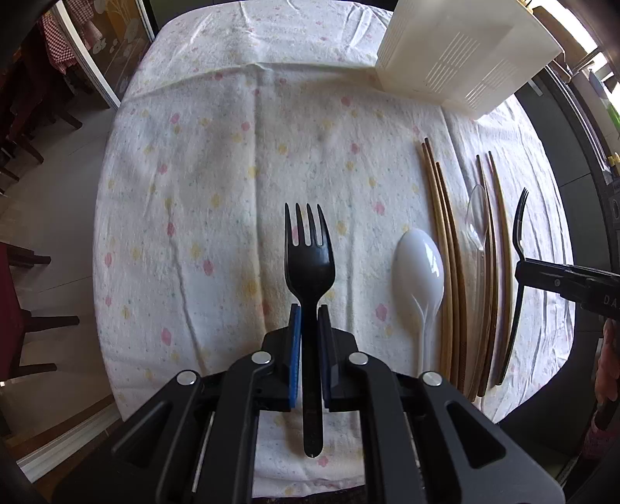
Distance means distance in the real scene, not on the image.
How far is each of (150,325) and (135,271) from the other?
0.123ft

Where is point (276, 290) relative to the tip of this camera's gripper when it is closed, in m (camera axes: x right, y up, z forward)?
(-0.018, 0.013, 0.011)

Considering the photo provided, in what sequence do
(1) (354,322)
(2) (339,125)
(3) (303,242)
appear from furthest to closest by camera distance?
1. (2) (339,125)
2. (1) (354,322)
3. (3) (303,242)

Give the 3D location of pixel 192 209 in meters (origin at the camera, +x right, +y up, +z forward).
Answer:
(-0.076, 0.029, 0.142)

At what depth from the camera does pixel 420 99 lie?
0.177 meters

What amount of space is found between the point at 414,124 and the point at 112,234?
0.263m

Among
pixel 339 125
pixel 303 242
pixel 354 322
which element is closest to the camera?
pixel 303 242

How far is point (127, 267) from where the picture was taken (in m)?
0.131

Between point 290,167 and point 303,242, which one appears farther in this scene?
point 290,167

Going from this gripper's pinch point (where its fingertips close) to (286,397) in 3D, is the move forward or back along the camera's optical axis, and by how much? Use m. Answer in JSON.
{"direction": "back", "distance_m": 0.065}

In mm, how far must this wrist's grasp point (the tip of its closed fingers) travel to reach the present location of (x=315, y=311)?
15

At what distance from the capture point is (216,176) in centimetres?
14.7

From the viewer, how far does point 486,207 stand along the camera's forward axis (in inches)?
6.64

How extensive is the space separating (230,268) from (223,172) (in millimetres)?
65

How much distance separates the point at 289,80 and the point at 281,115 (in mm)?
45

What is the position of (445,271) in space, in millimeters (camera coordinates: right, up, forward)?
(102, -13, 155)

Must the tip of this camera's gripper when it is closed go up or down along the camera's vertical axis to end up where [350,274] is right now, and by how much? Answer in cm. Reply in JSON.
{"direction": "up", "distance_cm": 2.2}

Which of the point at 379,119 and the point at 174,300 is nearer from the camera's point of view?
the point at 174,300

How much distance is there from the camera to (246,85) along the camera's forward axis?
16.1 cm

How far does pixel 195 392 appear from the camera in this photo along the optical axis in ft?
0.194

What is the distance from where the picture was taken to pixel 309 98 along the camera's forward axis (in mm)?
165

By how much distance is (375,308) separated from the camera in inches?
5.81

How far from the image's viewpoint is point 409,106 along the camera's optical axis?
17.5 centimetres

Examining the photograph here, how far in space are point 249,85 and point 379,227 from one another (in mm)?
160

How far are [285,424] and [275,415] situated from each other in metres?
0.010

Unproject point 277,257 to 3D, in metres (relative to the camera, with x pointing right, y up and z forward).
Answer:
(-0.019, -0.002, 0.145)

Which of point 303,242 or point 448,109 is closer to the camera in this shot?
point 303,242
